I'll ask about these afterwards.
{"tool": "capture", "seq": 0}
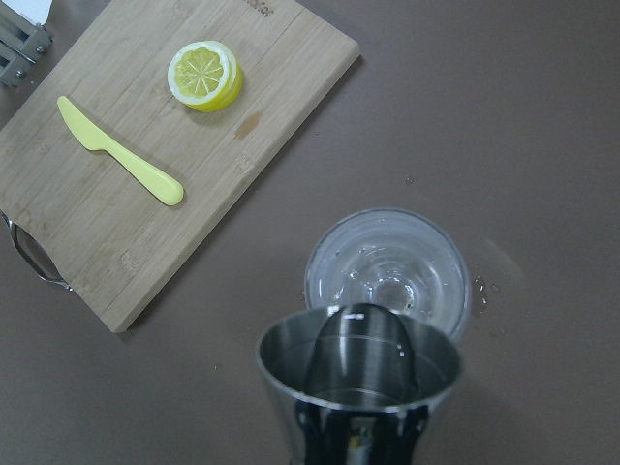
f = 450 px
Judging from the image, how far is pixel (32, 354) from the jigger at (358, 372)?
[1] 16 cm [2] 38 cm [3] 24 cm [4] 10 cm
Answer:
2
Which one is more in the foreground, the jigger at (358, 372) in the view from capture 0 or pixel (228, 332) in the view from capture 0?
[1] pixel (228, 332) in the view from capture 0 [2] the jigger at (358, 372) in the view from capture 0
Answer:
2
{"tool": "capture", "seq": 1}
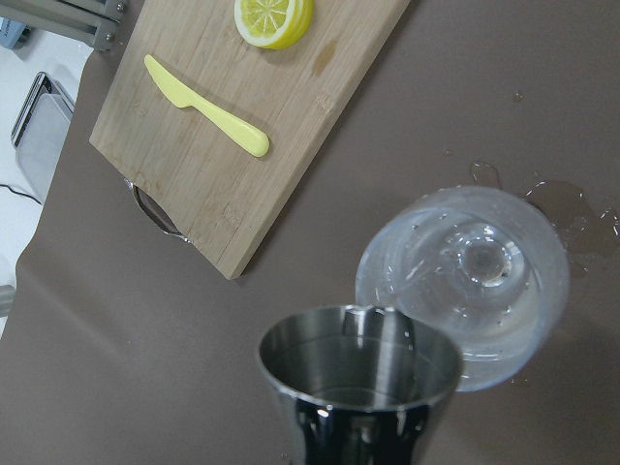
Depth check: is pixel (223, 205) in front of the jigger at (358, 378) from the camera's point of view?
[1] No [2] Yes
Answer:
1
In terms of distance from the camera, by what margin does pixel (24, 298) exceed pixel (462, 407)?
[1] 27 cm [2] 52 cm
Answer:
1
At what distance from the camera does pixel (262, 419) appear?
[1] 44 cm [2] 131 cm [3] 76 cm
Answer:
1
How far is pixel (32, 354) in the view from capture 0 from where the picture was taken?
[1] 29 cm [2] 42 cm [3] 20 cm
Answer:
2
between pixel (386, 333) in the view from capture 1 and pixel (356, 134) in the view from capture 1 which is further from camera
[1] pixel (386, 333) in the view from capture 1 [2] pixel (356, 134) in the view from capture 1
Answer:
2
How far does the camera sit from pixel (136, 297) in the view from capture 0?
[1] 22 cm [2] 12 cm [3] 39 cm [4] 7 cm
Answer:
3
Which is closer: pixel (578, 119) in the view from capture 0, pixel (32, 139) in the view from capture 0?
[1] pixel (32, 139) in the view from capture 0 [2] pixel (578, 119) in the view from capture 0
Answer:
2
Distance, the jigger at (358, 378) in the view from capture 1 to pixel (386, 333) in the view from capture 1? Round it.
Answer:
2 cm
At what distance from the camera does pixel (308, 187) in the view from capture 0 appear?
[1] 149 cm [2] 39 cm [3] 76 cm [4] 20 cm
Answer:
2
